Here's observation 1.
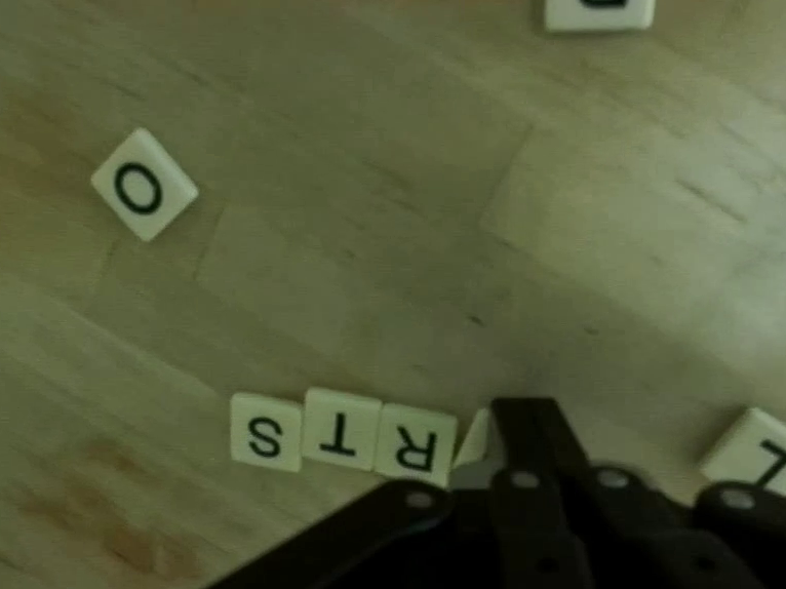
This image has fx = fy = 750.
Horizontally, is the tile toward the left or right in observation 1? left
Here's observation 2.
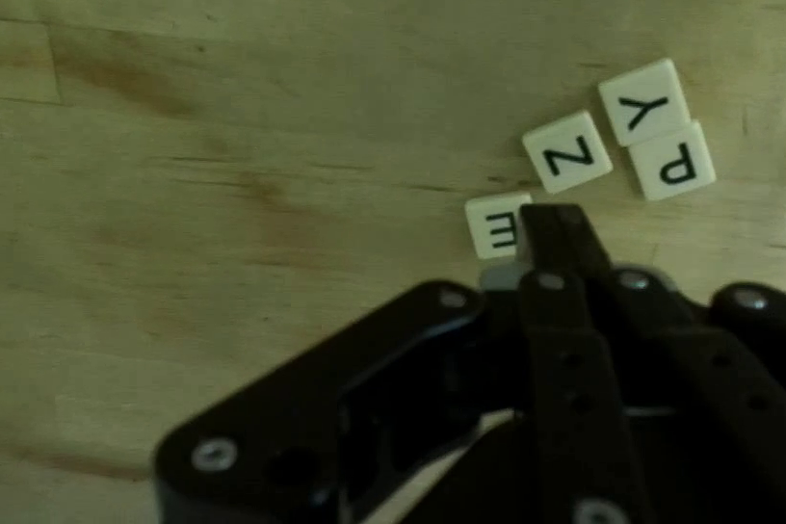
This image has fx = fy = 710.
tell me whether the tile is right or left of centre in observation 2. right
